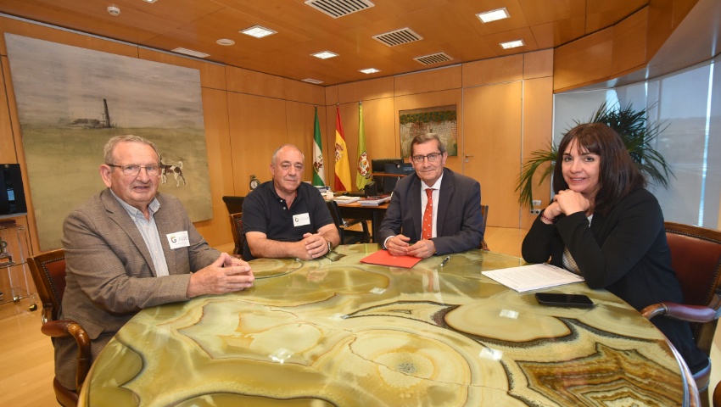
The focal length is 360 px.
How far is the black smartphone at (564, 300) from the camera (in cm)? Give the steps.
Edges: (535, 299), (593, 301)
Physical size across the line of sight ≈ 18.2 cm
Size in pixels = √((593 - 535)² + (301 - 299)²) = 58 px
Depth = focal length × physical size / size in pixels = 360 × 18.2 / 58 = 113.0 cm
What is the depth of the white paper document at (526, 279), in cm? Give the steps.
Edges: (481, 272), (583, 280)
Physical size across the line of sight ≈ 39.8 cm
Size in pixels = √((583 - 481)² + (280 - 272)²) = 102 px
Depth = focal length × physical size / size in pixels = 360 × 39.8 / 102 = 140.5 cm
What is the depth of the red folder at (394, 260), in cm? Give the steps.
Edges: (366, 256), (418, 262)
Physical size across the line of sight ≈ 24.6 cm
Size in pixels = √((418 - 366)² + (262 - 256)²) = 52 px
Depth = focal length × physical size / size in pixels = 360 × 24.6 / 52 = 170.3 cm
